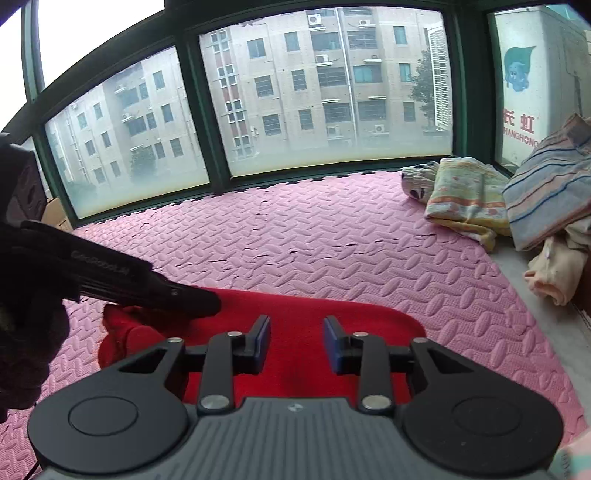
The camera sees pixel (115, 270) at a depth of 4.8 in.
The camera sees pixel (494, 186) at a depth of 13.2 in.
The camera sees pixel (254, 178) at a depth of 25.2 in.
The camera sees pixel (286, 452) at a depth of 1.6 in.
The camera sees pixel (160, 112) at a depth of 22.1 in.
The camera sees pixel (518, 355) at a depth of 6.5 in.
